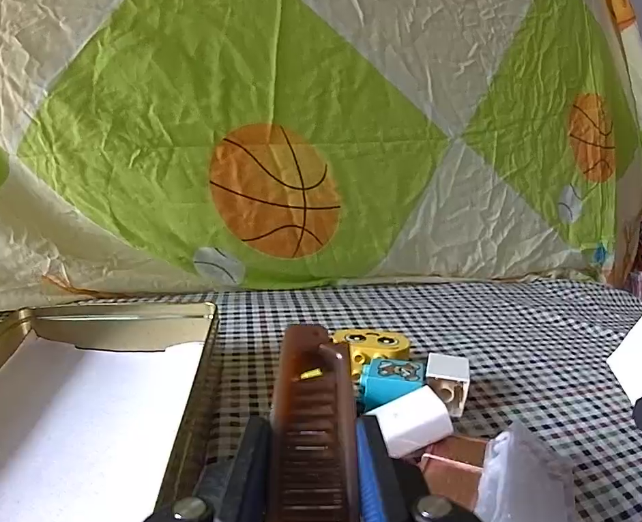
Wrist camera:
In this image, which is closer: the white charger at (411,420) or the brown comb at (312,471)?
Closer: the brown comb
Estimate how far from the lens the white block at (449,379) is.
Roughly 27.1 cm.
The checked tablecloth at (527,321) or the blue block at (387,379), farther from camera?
My answer is the checked tablecloth.
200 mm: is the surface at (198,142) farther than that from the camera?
Yes.
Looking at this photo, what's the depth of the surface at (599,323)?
It's 46.8 cm away.
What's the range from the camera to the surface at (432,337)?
Maybe 40.8 cm.
